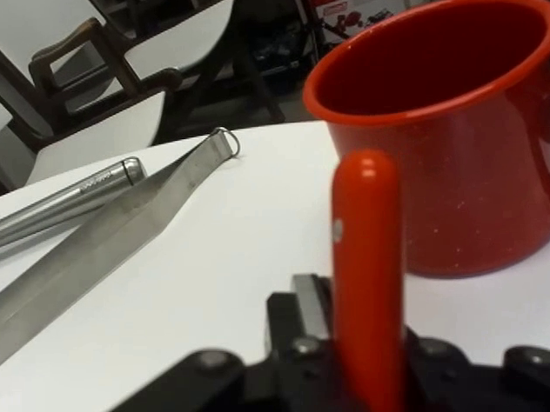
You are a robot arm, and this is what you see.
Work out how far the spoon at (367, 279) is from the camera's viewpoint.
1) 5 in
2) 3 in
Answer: 1) 5 in
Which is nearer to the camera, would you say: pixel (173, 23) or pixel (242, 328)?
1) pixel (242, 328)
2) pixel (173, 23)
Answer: 1) pixel (242, 328)
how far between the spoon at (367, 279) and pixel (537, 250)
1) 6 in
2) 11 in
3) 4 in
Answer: 1) 6 in
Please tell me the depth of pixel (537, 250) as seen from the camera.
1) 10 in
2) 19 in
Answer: 1) 10 in
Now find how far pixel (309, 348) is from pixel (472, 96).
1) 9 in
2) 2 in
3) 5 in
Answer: 3) 5 in
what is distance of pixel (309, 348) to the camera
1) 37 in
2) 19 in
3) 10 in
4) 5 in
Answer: 4) 5 in
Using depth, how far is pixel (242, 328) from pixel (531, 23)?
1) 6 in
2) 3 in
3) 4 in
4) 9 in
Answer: 1) 6 in
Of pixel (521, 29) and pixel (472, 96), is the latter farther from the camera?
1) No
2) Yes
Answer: 1) No
